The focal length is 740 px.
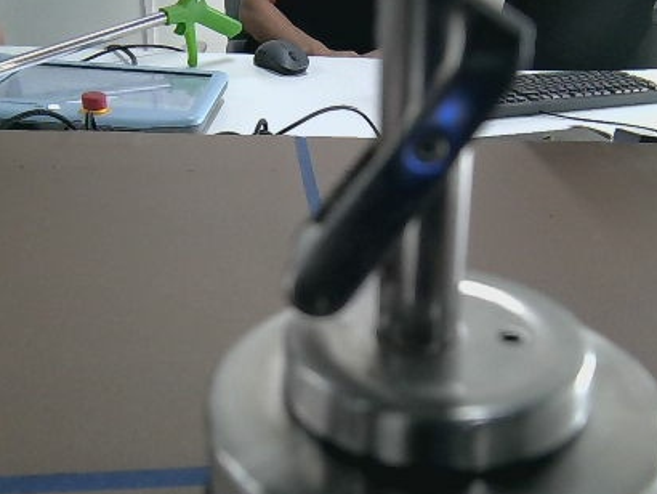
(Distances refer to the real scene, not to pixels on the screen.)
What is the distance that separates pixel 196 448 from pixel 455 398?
0.211 metres

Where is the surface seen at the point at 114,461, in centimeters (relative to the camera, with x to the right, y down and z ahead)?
(-8.9, 8.9, 30.4)

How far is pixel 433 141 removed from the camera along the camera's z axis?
0.124m

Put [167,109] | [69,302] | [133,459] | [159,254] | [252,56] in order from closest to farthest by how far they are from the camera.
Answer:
[133,459] < [69,302] < [159,254] < [167,109] < [252,56]

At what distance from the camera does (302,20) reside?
1.729m

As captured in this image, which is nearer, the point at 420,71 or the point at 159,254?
the point at 420,71

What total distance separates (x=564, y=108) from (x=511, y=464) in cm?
107.6

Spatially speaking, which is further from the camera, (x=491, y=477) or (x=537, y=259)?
(x=537, y=259)

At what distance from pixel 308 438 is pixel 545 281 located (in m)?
0.357

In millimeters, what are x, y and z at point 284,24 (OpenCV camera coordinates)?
(-99, -500, 1702)

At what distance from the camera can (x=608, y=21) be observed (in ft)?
2.558

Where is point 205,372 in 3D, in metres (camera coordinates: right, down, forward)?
(-0.060, 0.062, 0.360)

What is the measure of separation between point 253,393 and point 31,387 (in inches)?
9.17

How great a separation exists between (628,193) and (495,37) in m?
0.526

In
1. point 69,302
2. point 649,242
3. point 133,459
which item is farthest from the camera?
point 649,242

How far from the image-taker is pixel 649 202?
0.585 m

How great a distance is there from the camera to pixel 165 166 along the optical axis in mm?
583

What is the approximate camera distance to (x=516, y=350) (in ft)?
0.459

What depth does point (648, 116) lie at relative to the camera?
1128 millimetres

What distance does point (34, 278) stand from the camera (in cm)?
42.5

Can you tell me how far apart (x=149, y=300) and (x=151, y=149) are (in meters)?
0.232

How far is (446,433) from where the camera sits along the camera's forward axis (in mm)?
124
